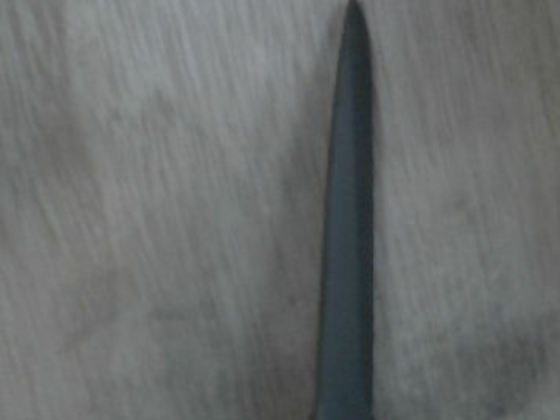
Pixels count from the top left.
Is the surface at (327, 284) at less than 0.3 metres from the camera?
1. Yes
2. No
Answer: 1. Yes
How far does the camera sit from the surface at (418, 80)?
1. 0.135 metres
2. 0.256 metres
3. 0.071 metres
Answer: 1. 0.135 metres
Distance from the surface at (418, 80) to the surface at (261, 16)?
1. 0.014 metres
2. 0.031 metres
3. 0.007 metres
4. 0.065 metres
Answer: 2. 0.031 metres
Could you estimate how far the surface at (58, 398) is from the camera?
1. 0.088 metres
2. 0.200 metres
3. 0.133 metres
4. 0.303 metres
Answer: 3. 0.133 metres
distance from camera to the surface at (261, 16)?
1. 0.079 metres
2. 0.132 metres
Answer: 2. 0.132 metres
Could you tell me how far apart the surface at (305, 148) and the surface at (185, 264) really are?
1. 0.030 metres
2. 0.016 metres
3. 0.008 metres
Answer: 1. 0.030 metres
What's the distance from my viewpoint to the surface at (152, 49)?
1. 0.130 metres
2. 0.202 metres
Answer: 1. 0.130 metres
